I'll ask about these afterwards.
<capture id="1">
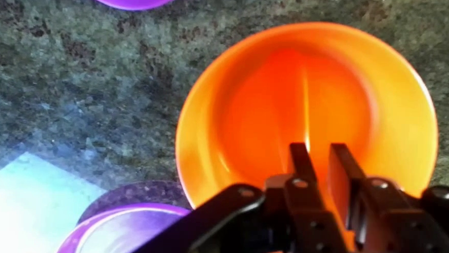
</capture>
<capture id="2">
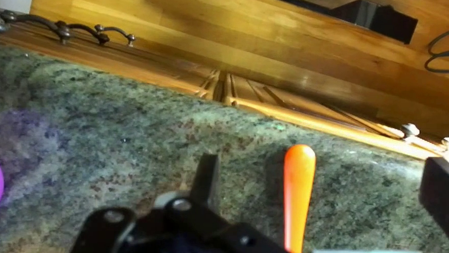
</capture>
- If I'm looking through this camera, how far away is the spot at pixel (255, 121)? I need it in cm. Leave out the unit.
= 27.5
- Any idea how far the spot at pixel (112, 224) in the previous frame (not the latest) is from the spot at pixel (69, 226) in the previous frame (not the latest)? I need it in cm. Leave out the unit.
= 4.3
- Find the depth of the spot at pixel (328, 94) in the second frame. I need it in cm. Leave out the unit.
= 118.4
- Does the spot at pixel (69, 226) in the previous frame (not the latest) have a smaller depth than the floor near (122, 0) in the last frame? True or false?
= True
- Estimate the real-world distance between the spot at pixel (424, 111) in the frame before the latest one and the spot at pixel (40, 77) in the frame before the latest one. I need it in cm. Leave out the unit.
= 27.2
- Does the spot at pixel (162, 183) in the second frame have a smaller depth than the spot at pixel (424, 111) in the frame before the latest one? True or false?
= False
